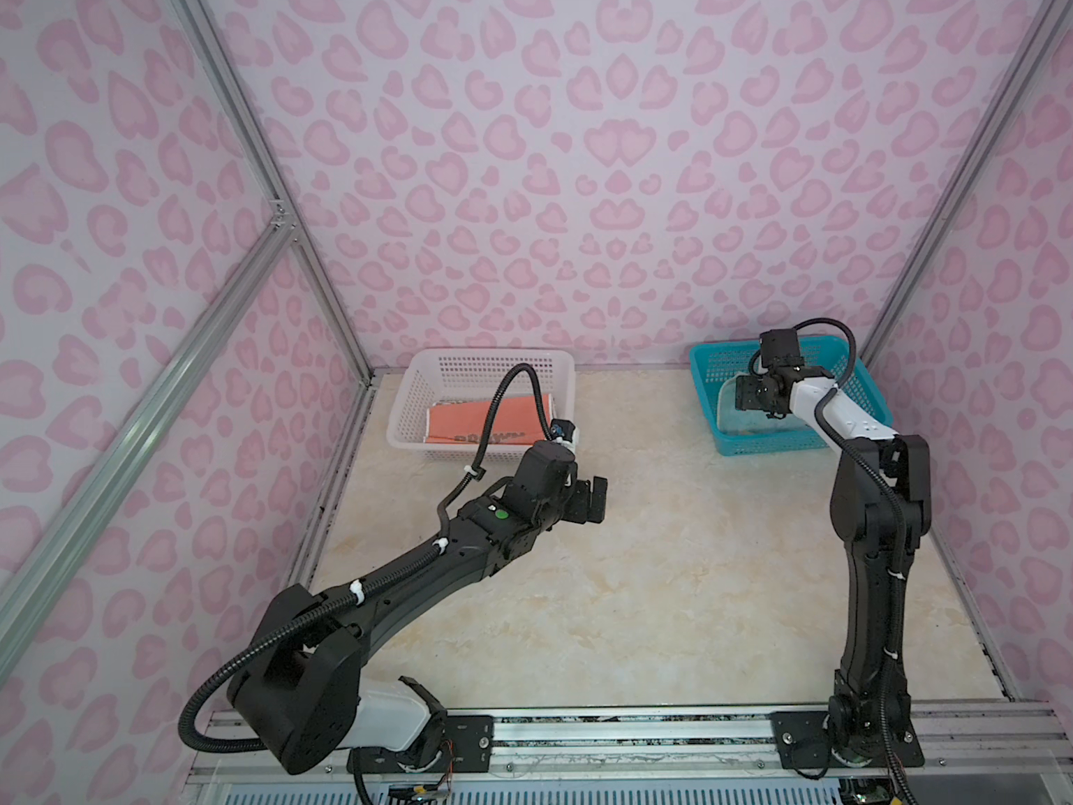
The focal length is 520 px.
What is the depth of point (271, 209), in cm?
92.1
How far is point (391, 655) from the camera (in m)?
0.838
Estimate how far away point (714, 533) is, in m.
0.964
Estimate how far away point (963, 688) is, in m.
0.802
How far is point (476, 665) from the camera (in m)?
0.822
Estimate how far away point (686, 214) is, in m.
0.985
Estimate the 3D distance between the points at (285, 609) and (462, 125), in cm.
77.1
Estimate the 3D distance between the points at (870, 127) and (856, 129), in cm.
2.2
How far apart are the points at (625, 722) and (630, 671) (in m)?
0.069
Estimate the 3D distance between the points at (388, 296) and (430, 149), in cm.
33.7
